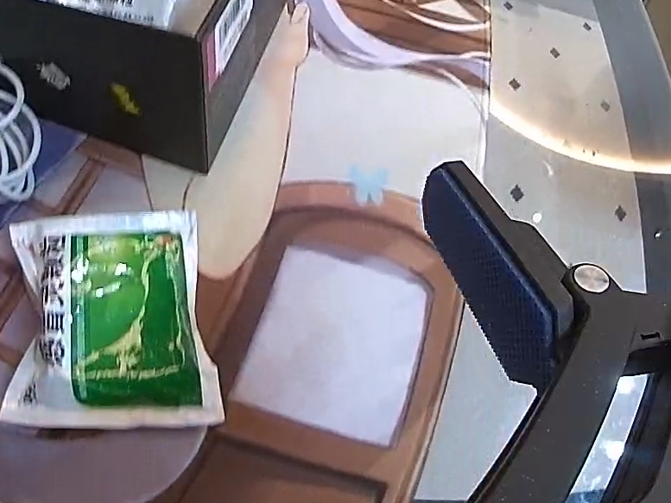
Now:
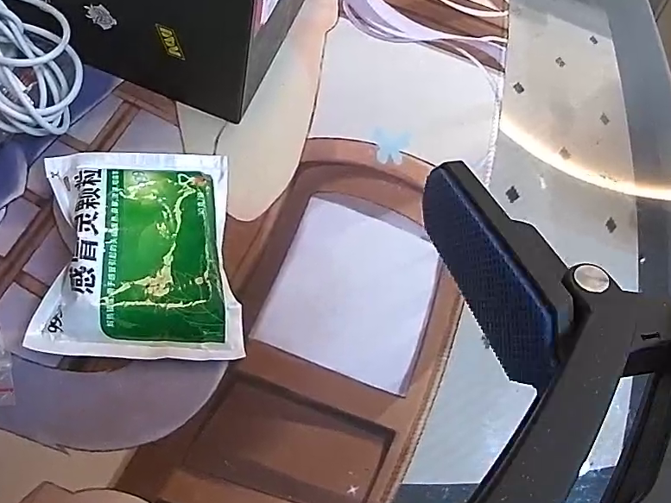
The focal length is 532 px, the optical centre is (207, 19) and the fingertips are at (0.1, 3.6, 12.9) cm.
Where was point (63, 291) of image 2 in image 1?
[35, 362]
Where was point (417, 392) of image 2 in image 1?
[409, 443]
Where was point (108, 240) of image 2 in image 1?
[75, 309]
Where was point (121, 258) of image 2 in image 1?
[89, 327]
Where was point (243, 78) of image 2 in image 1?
[203, 130]
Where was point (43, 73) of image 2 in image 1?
[3, 137]
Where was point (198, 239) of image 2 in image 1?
[167, 302]
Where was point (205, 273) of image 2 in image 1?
[177, 337]
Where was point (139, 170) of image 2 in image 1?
[104, 234]
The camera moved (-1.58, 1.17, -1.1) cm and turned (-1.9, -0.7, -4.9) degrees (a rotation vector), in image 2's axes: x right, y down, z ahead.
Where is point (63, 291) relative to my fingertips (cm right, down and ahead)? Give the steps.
Match in image 1: (35, 362)
Lens distortion: too large to triangulate
Depth ≈ 15.3 cm
Right of the camera ≈ -4.7 cm
Down from the camera ≈ 8.9 cm
Offset = (right, down, depth) − fingertips = (-4.7, 8.9, 15.3) − (0.1, 3.6, 12.9) = (-4.8, 5.3, 2.4) cm
Would closing now pinch that exact spot? no
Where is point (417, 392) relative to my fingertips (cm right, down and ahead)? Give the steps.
Match in image 1: (409, 443)
Lens distortion: too large to triangulate
Depth ≈ 13.4 cm
Right of the camera ≈ 7.0 cm
Down from the camera ≈ 12.4 cm
Offset = (right, down, depth) − fingertips = (7.0, 12.4, 13.4) − (0.1, 3.6, 12.9) = (6.9, 8.8, 0.5) cm
Would closing now pinch that exact spot? no
